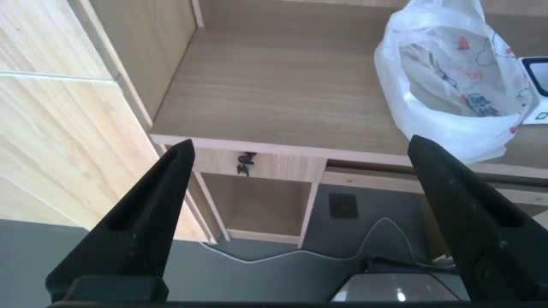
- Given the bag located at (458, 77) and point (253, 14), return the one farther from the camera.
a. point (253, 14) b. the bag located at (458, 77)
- a.
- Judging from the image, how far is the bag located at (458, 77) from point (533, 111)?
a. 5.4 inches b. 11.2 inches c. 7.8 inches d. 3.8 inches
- a.
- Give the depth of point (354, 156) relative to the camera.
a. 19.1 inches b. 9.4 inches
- a.
